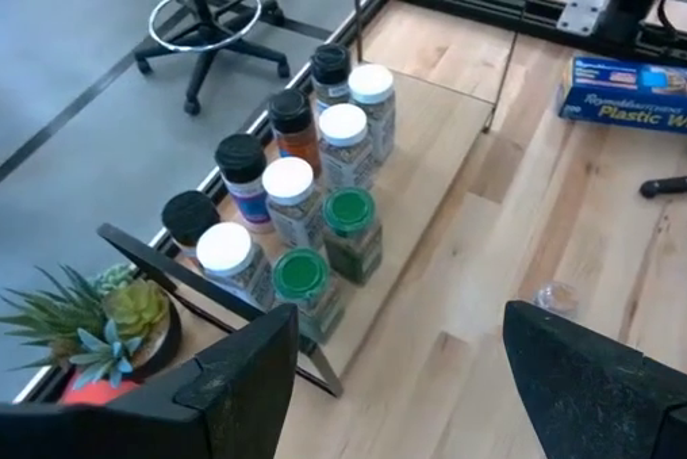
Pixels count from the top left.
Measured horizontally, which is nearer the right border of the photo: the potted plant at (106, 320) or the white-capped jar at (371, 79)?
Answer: the white-capped jar
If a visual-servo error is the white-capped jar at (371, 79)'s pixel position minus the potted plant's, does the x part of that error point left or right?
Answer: right
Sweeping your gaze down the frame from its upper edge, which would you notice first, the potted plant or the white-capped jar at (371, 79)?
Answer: the white-capped jar
